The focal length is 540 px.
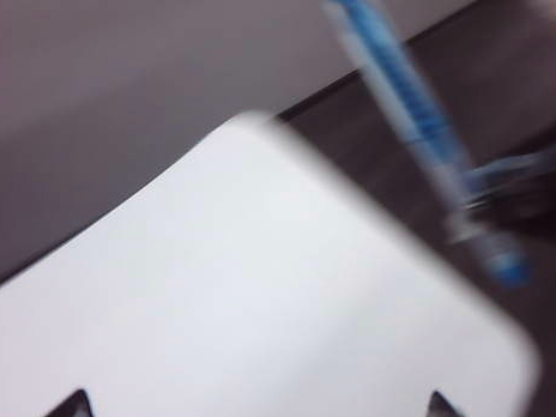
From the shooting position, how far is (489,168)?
181 millimetres

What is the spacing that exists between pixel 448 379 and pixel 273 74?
109.4 cm

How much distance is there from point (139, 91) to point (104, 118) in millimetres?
82

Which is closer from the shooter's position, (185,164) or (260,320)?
(260,320)

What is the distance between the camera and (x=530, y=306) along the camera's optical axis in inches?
66.29

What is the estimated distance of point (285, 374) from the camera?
504mm

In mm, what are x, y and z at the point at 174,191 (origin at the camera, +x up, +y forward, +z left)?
(19, 595, 112)

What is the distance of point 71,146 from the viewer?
0.990 m

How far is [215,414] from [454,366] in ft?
0.844

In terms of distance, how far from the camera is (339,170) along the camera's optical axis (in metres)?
1.713

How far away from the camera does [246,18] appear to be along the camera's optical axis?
115.9cm

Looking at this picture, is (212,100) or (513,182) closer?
(513,182)

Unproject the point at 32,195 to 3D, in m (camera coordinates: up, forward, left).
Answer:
(0.023, 0.997, 0.434)

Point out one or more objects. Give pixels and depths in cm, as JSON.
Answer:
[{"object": "white table", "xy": [217, 300], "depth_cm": 53.1}, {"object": "pen", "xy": [406, 108], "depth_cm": 16.4}]

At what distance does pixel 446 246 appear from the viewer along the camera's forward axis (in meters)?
1.664

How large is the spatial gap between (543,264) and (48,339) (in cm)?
174.7

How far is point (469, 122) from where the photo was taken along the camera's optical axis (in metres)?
2.105

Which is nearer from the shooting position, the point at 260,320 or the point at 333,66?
the point at 260,320
